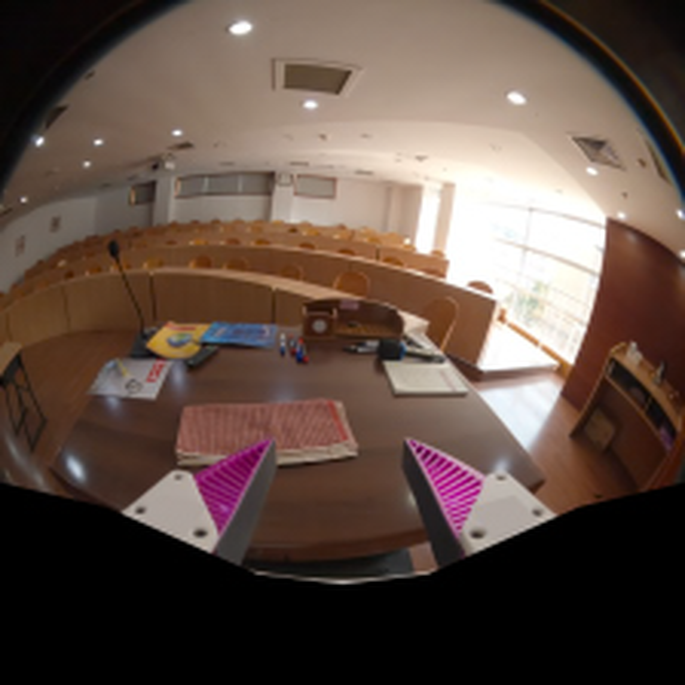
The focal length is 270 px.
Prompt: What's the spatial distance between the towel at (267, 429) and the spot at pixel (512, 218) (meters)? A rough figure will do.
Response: 5.7

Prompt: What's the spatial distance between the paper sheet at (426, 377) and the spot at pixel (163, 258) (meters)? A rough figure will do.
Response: 4.3

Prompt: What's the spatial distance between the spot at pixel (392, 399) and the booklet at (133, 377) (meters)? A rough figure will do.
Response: 0.8

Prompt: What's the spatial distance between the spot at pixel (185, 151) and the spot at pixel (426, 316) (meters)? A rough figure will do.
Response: 4.2

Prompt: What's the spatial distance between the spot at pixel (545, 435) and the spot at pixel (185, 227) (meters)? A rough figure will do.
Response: 7.5

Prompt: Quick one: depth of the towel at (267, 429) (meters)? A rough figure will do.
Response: 0.5

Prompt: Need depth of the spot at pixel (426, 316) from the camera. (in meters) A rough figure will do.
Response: 2.5

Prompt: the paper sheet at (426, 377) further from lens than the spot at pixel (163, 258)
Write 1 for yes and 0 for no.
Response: 0

